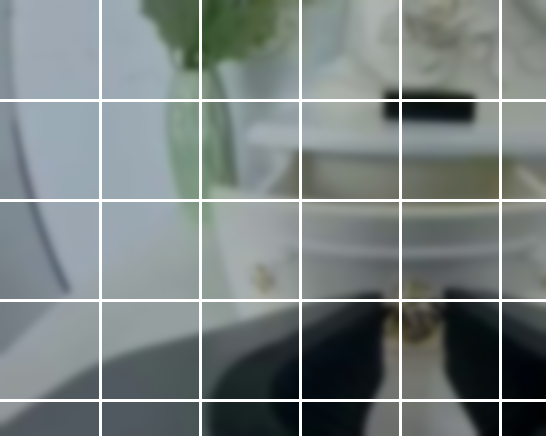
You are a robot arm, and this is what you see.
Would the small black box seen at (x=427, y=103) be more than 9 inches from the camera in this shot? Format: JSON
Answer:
{"result": false}
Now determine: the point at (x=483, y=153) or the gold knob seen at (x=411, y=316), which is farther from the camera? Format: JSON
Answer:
{"result": "point at (x=483, y=153)"}
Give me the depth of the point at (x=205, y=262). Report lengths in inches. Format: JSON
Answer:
{"result_in": 9.3}
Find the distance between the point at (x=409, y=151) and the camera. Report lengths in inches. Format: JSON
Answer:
{"result_in": 5.6}
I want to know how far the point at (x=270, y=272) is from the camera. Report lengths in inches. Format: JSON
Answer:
{"result_in": 5.4}
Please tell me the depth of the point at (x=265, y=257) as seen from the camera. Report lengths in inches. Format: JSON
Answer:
{"result_in": 5.3}
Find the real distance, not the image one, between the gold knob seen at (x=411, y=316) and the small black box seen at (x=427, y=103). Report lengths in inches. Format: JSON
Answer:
{"result_in": 5.3}
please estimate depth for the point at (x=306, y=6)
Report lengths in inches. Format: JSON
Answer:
{"result_in": 7.9}
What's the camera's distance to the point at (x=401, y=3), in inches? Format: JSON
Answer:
{"result_in": 7.8}
